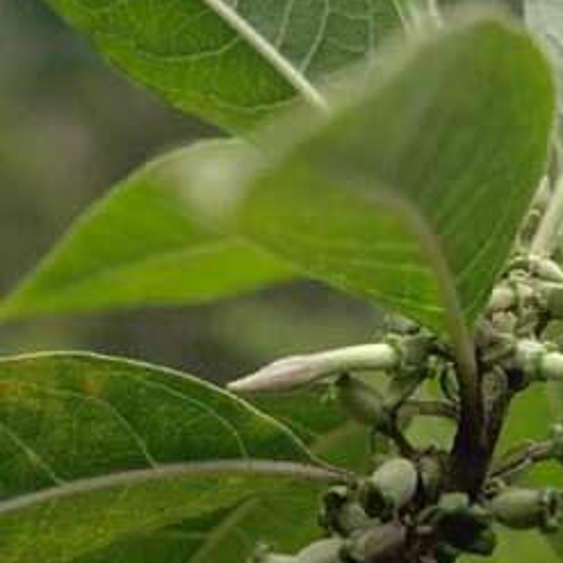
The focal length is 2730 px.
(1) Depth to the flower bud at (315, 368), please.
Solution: 26.6cm
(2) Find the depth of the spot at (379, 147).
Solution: 21.8cm
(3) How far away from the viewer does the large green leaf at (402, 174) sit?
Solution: 22.6cm
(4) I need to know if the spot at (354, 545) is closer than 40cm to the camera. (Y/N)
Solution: Y
